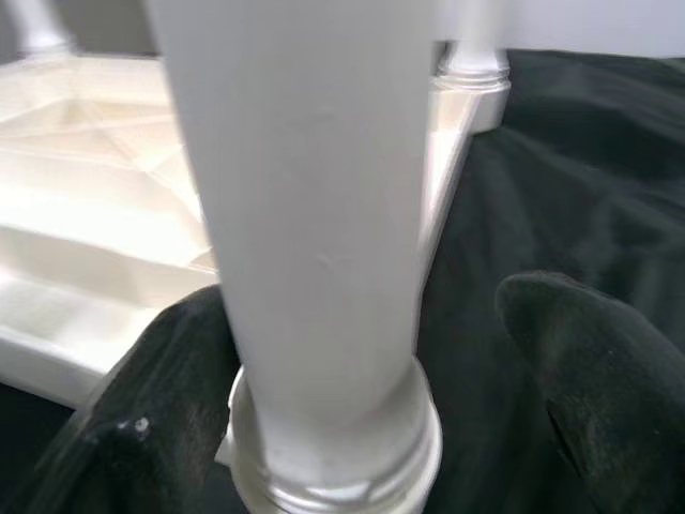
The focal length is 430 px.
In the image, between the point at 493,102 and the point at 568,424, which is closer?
the point at 568,424

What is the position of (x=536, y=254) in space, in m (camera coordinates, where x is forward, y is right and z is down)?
(0.214, 0.096, 0.001)

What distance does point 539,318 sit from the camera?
8.3cm

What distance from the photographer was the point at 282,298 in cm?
6.0

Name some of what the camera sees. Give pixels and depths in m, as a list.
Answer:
- socket collar [344,470]: 0.075 m

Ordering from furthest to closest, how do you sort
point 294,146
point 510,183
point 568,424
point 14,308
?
point 510,183, point 14,308, point 568,424, point 294,146

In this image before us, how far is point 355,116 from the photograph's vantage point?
0.050m

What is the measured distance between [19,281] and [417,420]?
0.665 ft

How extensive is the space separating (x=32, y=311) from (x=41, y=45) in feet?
1.324

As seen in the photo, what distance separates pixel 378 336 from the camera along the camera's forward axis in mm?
66

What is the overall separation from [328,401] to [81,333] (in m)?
0.147

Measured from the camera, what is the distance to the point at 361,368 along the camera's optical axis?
6.7cm

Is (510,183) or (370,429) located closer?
(370,429)

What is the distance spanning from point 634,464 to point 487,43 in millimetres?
336

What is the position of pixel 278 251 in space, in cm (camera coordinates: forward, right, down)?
(5.7, -0.8, 0.0)

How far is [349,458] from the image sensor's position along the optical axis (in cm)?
7.5

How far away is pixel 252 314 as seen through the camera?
0.214ft

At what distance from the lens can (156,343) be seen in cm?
6.6
